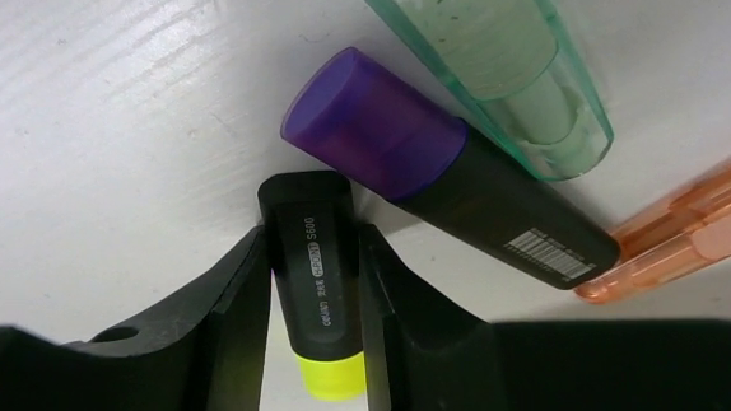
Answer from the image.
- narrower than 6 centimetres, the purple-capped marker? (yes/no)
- yes
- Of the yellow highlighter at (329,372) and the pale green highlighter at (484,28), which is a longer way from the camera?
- the yellow highlighter
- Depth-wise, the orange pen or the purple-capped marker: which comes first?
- the purple-capped marker
